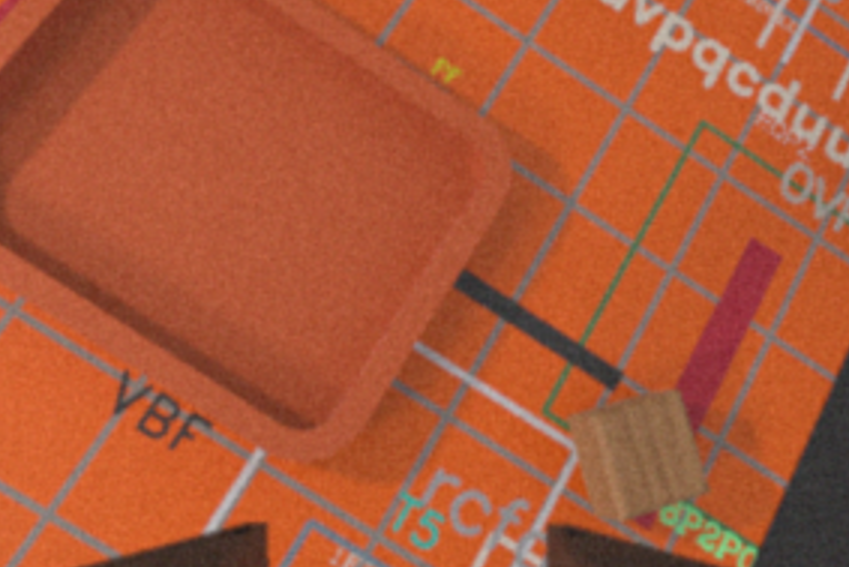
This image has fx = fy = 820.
Along the gripper's own up/down axis, how far is the tray at column 205, row 178 from the gripper's pointing line? Answer: Up: 5.8 centimetres.
Q: how far are the fingertips from the block at column 637, row 454? Answer: 9.2 centimetres.
How far away along the pointing direction is the tray at column 205, row 178 from the gripper fingertips? Answer: 9.1 centimetres.
